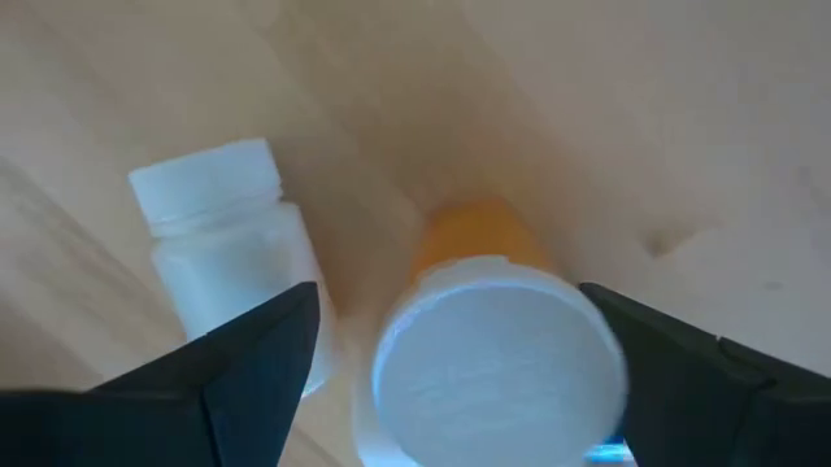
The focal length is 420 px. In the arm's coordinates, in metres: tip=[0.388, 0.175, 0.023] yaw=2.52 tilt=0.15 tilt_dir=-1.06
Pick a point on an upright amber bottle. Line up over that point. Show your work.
Upright amber bottle: pixel (488, 337)
Where the gripper would land: (456, 305)
Offset right in the image ≈ 0.007 m
Offset up in the image ≈ 0.012 m, after correcting for the viewing angle (in raw pixels, the point is below the landing spot)
Image right, in the arm's axes = (cos(yaw), sin(yaw)) = (cos(2.52), sin(2.52)) = (-0.813, 0.582)
Image up, in the arm's axes = (-sin(yaw), cos(yaw)) = (-0.582, -0.813)
Move = offset right × image right + offset up × image up = 0.007 × (-0.813, 0.582) + 0.012 × (-0.582, -0.813) = (-0.013, -0.006) m
Goal = tip + move = (0.388, 0.175) + (-0.013, -0.006) = (0.375, 0.169) m
Distance to move = √((-0.013)² + (-0.006)²) = 0.014 m
Lined up already (within 0.02 m)? 0.014 < 0.02, so yes
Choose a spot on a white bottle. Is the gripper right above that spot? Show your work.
White bottle: pixel (229, 253)
Where the gripper would land: (456, 305)
Offset right in the image ≈ -0.056 m
Offset up in the image ≈ 0.015 m
Image right, in the arm's axes = (cos(yaw), sin(yaw)) = (cos(2.52), sin(2.52)) = (-0.813, 0.582)
Image up, in the arm's axes = (-sin(yaw), cos(yaw)) = (-0.582, -0.813)
Move = offset right × image right + offset up × image up = -0.056 × (-0.813, 0.582) + 0.015 × (-0.582, -0.813) = (0.037, -0.045) m
Goal = tip + move = (0.388, 0.175) + (0.037, -0.045) = (0.425, 0.130) m
Distance to move = √(0.037² + (-0.045)²) = 0.058 m
Lined up (within 0.02 m)? 0.058 ≥ 0.02, so no
